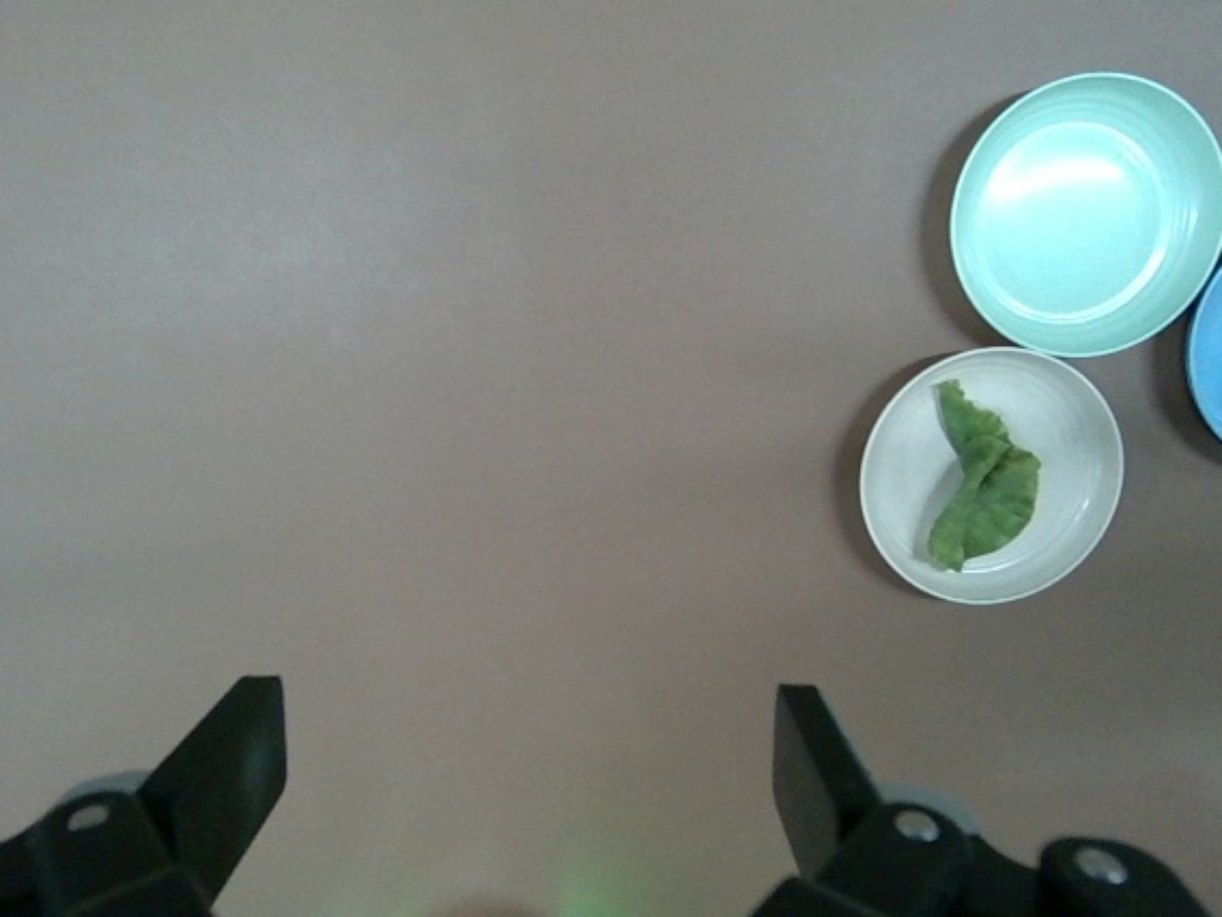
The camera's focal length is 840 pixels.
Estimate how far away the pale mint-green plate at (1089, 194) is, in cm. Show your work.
Actual size: about 19.8 cm
Edges: (1089, 74), (1089, 354)
Apparent size = 354 - 74 = 280 px
Distance from the camera = focal length * actual size / apparent size = 840 * 19.8 / 280 = 59.4 cm
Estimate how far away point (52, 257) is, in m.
0.614
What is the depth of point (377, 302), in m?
0.621
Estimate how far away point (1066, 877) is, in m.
0.095
